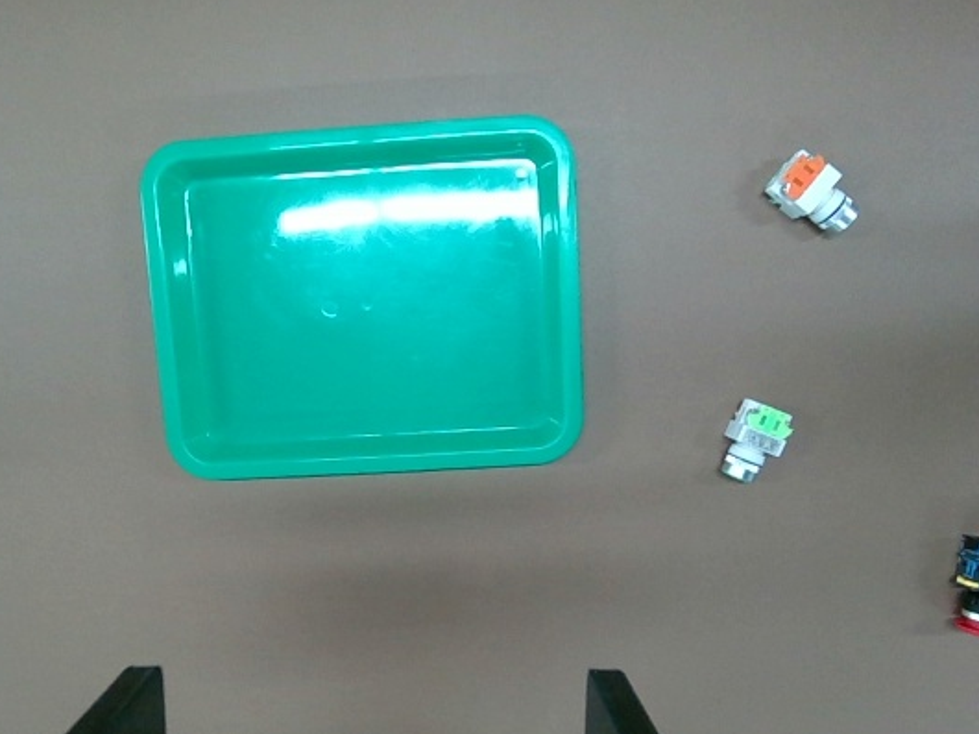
Prompt: What move in the plane normal to the approach direction makes the tool tip face the green plastic tray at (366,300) head-on?
(a) 0.036m right, 0.117m down
(b) 0.036m left, 0.117m down
(c) 0.036m left, 0.117m up
(d) 0.036m right, 0.117m up
Response: c

Prompt: What depth would a depth sensor at the camera report for the green plastic tray?
(a) 0.577m
(b) 1.259m
Response: a

